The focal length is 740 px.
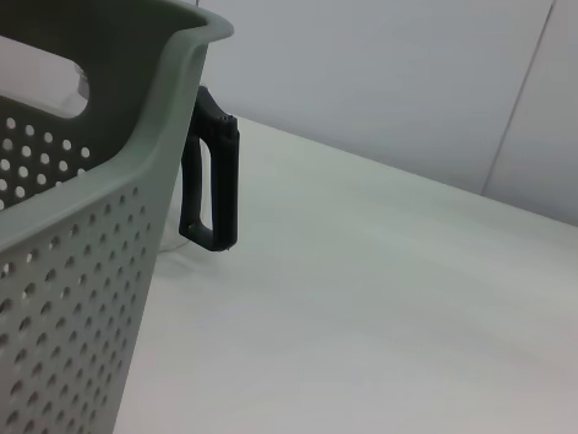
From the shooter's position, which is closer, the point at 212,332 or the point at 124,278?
the point at 124,278

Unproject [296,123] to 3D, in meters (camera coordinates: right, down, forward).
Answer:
(0.010, -0.116, 0.916)

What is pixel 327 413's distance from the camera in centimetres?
40.7

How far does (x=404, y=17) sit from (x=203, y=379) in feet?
1.856

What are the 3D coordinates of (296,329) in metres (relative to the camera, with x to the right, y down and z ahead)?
(0.005, 0.072, 0.482)

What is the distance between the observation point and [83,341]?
24.7 centimetres

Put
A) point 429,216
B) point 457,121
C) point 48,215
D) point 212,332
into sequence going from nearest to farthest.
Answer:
point 48,215 < point 212,332 < point 429,216 < point 457,121

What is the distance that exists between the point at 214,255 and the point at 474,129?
1.432ft

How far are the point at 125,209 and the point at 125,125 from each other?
0.086m

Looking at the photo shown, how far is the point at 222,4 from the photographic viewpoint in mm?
889

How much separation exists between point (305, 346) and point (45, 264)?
286 mm

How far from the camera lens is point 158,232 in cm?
29.2

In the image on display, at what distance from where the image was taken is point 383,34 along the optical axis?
2.810 feet

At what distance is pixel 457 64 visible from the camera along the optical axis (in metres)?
0.848

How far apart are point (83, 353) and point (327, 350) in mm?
238

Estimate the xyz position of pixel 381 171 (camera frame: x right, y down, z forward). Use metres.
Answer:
(0.105, -0.053, 0.854)

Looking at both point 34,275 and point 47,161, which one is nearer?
point 34,275

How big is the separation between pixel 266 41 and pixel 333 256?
385 millimetres

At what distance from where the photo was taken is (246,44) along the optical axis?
898 mm

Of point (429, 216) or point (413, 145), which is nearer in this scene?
point (429, 216)

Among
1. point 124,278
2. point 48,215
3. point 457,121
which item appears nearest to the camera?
point 48,215

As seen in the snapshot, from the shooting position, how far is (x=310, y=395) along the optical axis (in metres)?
0.419

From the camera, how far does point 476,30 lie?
0.831 m
